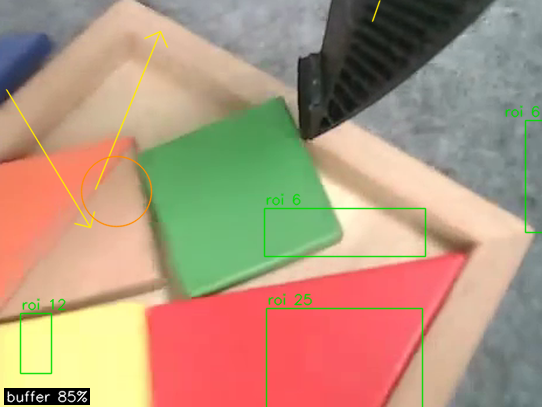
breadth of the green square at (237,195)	4.0 cm
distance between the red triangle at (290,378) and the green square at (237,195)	4.2 cm
